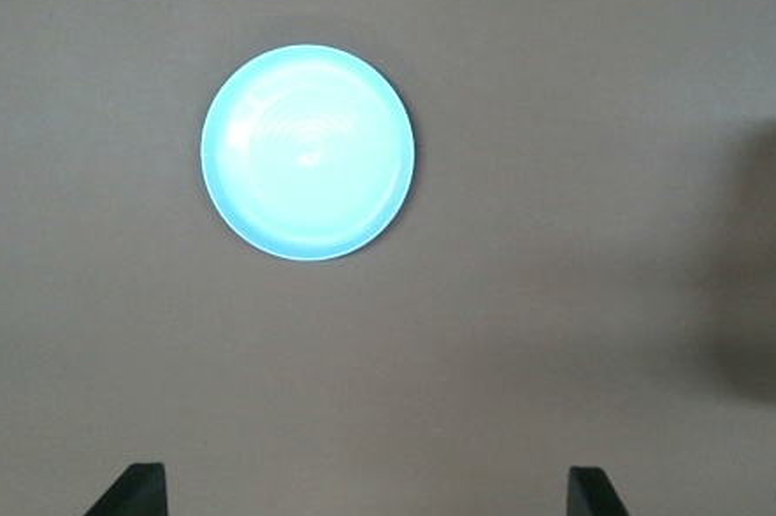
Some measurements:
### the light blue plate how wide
18.6 cm

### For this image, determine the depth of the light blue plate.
60.0 cm

